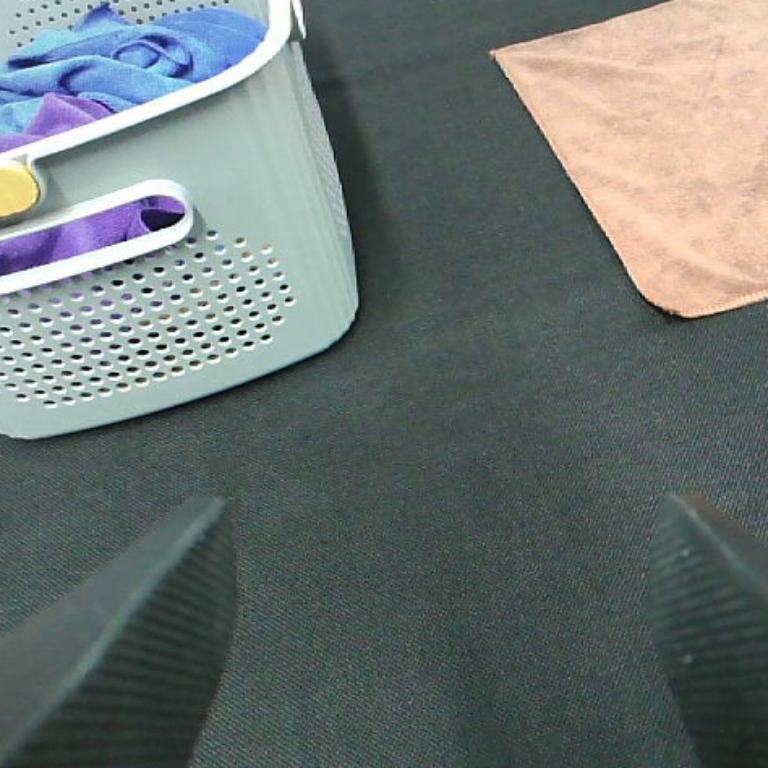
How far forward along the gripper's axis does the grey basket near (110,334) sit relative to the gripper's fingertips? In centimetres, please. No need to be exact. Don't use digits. Twenty-nine centimetres.
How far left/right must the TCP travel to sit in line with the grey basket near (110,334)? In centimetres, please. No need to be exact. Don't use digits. Left sixteen centimetres.
